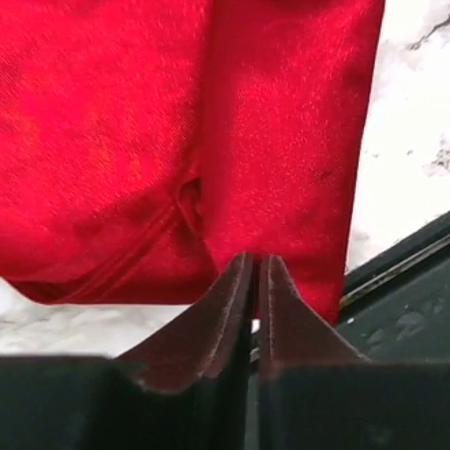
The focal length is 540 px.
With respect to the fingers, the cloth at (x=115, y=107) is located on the left.
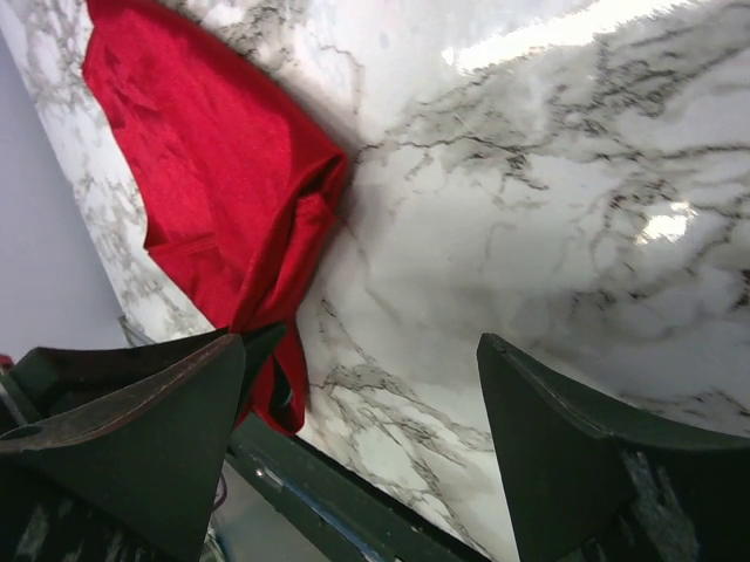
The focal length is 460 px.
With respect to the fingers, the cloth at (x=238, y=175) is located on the left.
